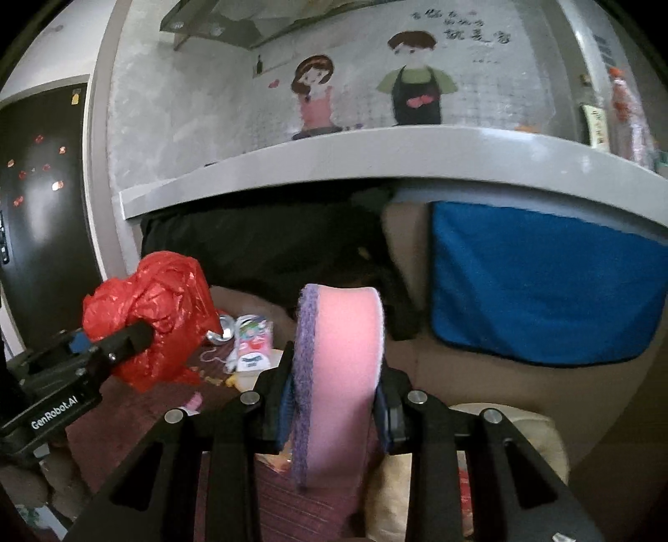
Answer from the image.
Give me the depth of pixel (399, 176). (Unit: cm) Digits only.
23.2
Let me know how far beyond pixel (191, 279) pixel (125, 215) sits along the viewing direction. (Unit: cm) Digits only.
48.9
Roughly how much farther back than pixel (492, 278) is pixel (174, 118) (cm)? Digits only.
49.5
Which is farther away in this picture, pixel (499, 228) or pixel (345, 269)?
pixel (345, 269)
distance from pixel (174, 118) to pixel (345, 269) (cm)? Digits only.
99.6
